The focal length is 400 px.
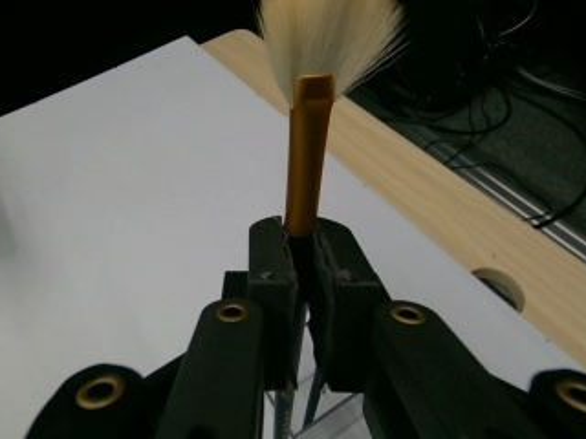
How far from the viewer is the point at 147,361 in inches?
12.21

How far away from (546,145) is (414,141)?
1.397 feet

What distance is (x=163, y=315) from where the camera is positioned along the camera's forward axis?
0.333 m

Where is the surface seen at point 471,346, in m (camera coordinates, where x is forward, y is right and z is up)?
(0.317, 0.136, -0.097)

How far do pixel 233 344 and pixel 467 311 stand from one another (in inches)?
12.40

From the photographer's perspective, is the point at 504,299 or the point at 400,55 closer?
the point at 504,299

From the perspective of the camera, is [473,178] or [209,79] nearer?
[209,79]

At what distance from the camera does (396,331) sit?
67mm

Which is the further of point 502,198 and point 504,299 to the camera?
point 502,198

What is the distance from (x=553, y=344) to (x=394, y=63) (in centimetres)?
133.7

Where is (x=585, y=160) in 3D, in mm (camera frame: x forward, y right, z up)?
(1383, 946, 194)

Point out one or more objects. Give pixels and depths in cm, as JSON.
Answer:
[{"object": "holder", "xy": [326, 414], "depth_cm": 27.8}, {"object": "brush", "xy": [308, 154], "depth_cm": 8.5}, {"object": "white tabletop", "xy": [54, 227], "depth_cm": 39.8}]

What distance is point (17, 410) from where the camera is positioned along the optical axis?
29.0 centimetres

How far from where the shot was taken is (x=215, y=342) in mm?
62

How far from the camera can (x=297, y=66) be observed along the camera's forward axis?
77mm

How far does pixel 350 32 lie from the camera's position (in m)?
0.075

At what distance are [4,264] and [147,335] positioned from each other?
0.182 metres

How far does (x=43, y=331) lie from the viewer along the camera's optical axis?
0.328 metres
